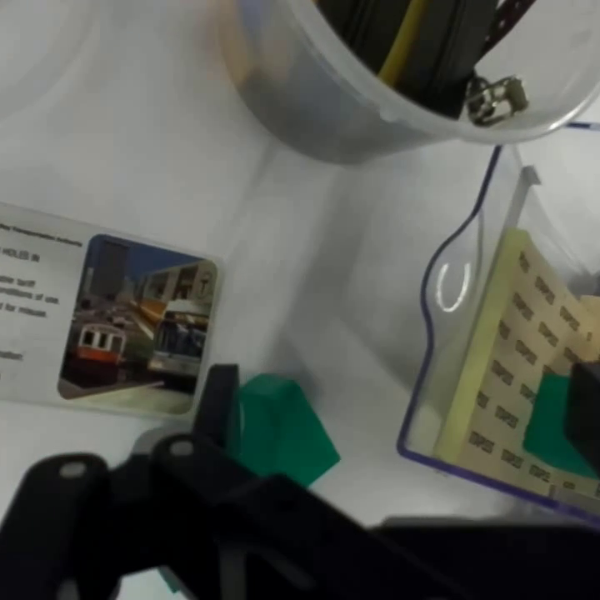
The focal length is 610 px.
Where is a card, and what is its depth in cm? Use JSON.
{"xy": [58, 315], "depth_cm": 18.1}
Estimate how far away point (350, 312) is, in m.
0.221
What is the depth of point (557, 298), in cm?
21.9
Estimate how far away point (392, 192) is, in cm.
22.9
